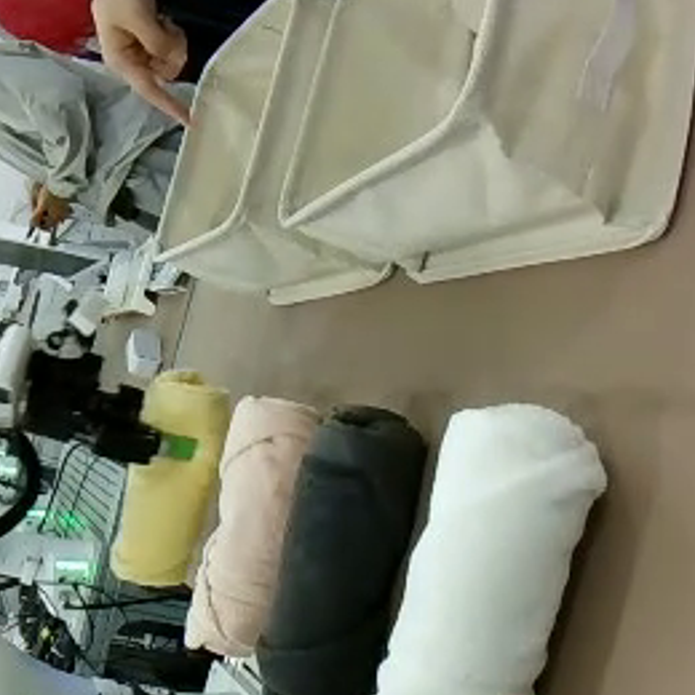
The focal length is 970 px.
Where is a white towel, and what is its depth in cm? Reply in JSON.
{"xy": [471, 592], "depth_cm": 43.5}
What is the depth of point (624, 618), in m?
0.431
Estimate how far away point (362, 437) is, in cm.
60.3
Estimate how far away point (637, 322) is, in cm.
46.7
